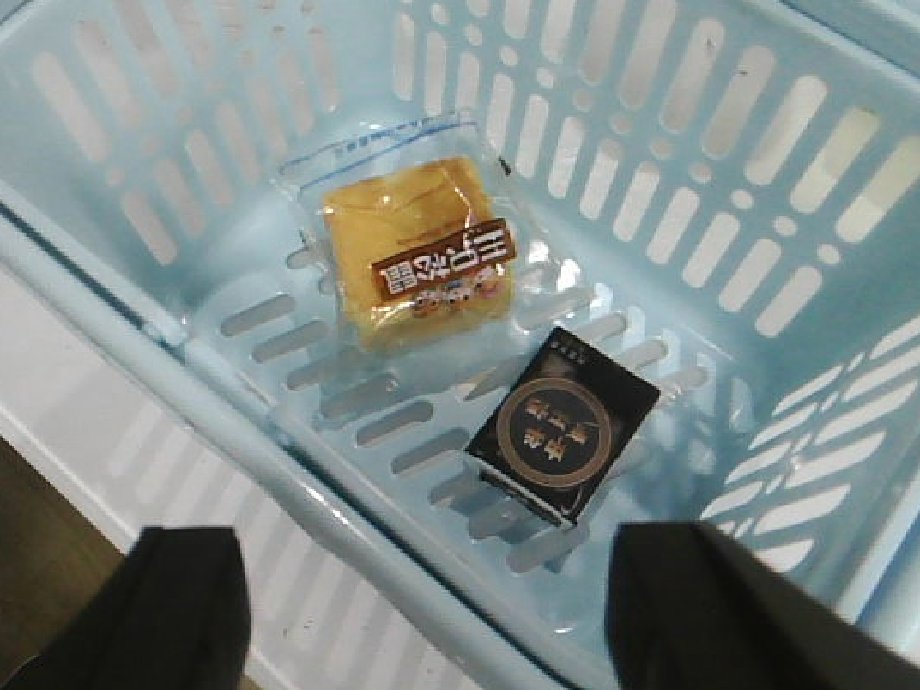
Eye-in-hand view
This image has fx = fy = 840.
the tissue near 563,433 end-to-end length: 2.9 inches
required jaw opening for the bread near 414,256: 3.0 inches
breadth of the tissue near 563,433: 2.1 inches
